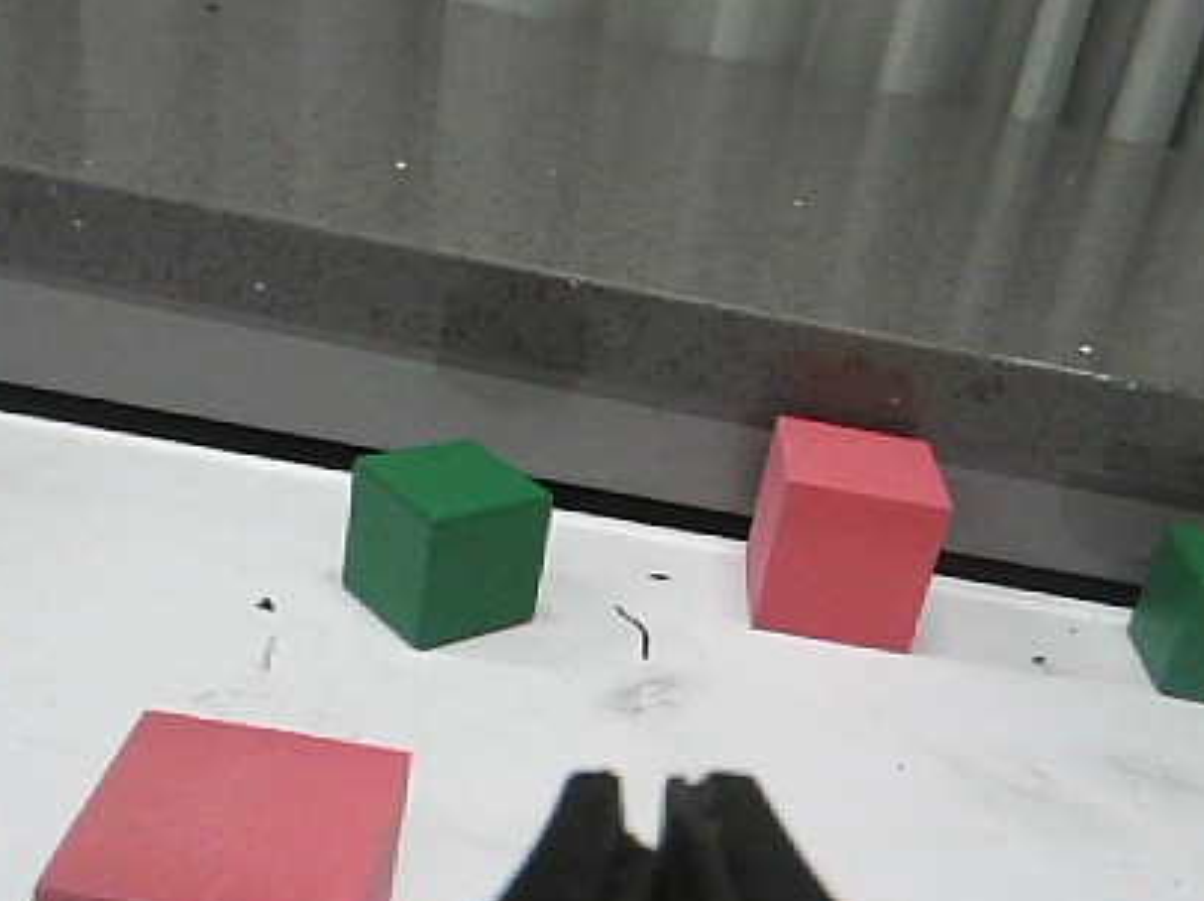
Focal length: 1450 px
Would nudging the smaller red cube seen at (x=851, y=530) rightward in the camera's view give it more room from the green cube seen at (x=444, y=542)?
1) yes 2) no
1) yes
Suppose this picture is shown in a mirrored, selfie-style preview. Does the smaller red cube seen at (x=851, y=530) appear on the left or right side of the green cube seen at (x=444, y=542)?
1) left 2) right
1) left
